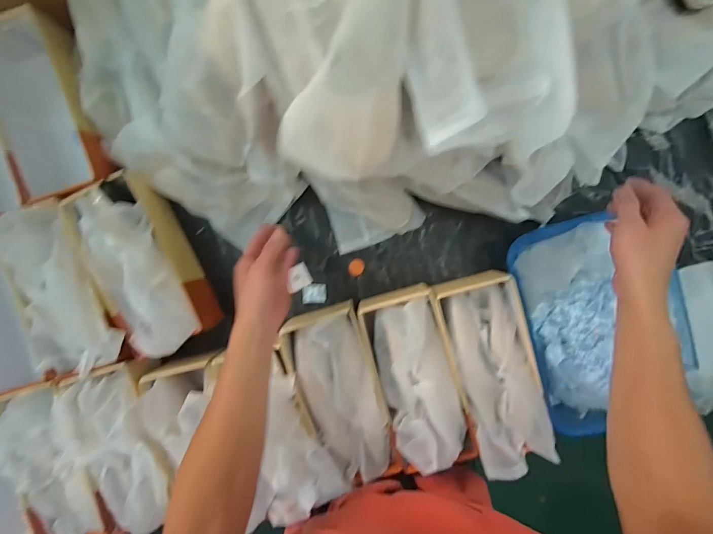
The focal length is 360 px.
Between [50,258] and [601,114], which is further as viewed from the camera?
[50,258]

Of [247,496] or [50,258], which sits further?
[50,258]

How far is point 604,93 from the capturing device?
0.465 m

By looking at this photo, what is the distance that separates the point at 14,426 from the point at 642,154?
3.796ft

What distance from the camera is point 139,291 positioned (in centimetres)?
57.0

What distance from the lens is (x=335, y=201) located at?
58.1cm

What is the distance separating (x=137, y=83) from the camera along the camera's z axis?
0.534 metres

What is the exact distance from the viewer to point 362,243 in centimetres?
64.5

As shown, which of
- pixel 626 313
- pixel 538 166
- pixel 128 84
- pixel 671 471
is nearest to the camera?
pixel 671 471

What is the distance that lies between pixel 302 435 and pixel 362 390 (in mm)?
120

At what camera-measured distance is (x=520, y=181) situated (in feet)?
1.660

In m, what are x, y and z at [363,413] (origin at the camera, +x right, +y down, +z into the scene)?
(0.011, 0.232, 0.577)

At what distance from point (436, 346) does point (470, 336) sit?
61mm

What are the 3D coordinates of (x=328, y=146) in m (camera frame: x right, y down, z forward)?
(-0.027, -0.115, 0.347)

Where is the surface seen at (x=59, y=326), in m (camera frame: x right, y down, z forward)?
(-0.488, 0.098, 0.597)

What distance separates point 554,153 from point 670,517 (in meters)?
0.392

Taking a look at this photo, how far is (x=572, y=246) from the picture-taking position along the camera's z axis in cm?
55.5

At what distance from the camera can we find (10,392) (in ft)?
1.986

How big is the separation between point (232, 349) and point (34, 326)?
40.5cm

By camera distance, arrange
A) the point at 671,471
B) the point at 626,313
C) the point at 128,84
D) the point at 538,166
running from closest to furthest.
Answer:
the point at 671,471
the point at 626,313
the point at 538,166
the point at 128,84

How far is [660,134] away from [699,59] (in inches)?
5.35

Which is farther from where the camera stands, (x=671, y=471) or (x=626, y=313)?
(x=626, y=313)

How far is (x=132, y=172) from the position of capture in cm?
57.6
